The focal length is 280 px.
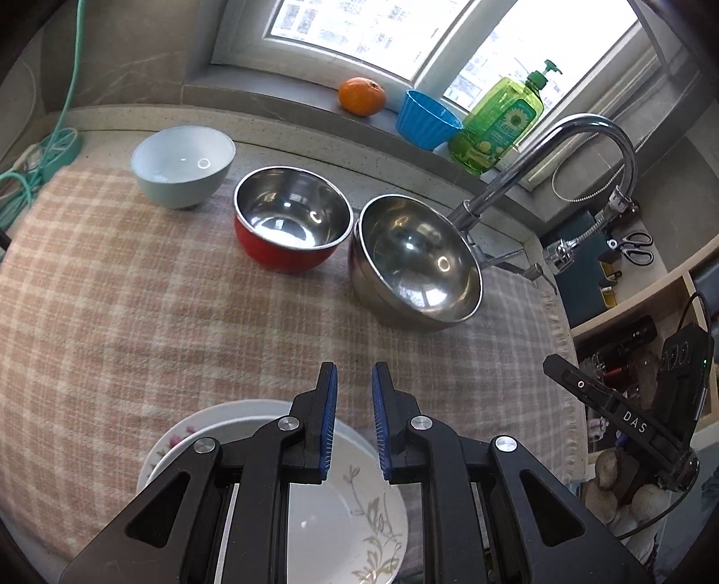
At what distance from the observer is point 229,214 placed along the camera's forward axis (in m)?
0.262

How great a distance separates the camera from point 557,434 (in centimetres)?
34.3

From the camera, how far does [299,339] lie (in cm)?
23.4

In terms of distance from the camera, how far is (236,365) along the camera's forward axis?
204 mm

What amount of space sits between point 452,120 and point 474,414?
0.466m

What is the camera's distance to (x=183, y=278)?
8.34 inches

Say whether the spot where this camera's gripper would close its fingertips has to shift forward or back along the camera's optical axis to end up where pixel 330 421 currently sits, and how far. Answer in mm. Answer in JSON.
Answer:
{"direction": "back", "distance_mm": 47}

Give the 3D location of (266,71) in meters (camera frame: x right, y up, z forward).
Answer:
(-0.152, 0.394, 0.340)

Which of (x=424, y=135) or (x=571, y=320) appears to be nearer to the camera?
(x=424, y=135)

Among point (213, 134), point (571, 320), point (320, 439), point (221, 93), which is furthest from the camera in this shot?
point (571, 320)

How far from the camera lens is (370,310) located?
253 mm

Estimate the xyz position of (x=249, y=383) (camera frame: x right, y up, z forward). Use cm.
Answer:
(-8.4, -6.8, 20.3)

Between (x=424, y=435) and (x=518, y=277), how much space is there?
1.607 feet

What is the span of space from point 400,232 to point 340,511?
0.269m

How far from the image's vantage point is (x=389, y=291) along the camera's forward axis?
20.7cm

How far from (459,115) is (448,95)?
0.058 m

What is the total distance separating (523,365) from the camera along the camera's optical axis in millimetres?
359

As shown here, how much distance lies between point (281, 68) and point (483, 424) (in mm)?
621

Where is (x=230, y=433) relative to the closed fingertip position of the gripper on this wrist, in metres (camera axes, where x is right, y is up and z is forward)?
(-0.074, -0.046, 0.009)

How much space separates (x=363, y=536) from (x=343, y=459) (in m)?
0.072

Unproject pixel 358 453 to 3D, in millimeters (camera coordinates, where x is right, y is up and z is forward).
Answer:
(3, -105, 166)

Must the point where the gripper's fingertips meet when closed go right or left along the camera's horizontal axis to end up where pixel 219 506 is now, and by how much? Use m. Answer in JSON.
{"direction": "left", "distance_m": 0.037}

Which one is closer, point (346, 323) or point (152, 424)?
point (152, 424)

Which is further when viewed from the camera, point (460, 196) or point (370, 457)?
point (460, 196)

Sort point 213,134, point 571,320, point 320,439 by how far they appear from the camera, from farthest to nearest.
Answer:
point 571,320 > point 213,134 > point 320,439

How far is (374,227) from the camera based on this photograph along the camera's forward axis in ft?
0.861

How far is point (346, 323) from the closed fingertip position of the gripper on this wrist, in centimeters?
13.0
